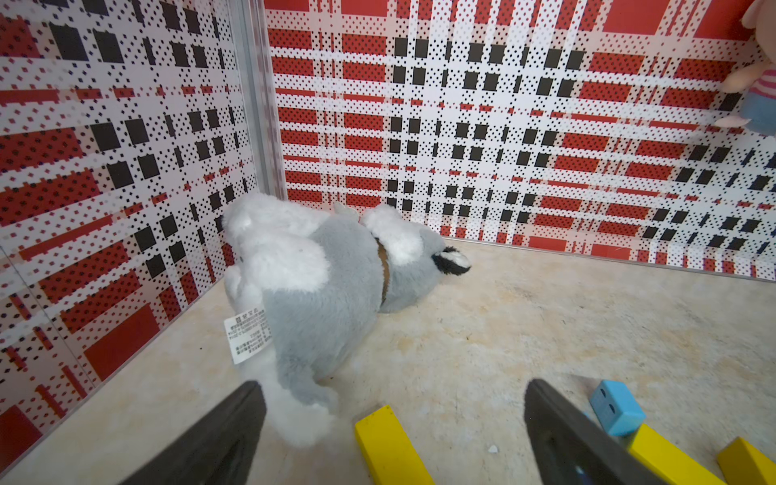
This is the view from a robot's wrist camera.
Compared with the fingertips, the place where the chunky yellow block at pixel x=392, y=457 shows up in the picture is lower.
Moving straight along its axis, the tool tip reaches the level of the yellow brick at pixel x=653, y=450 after 5.2 centimetres.
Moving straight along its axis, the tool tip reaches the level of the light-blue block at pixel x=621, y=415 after 6.9 centimetres.
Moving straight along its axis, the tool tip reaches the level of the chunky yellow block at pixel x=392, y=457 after 4.1 centimetres.
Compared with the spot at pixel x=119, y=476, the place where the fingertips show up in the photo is higher.
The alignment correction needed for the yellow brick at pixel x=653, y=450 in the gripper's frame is 19.4 centimetres right and 13.4 centimetres down.
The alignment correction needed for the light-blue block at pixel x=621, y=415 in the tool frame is 17.9 centimetres right and 12.3 centimetres down.
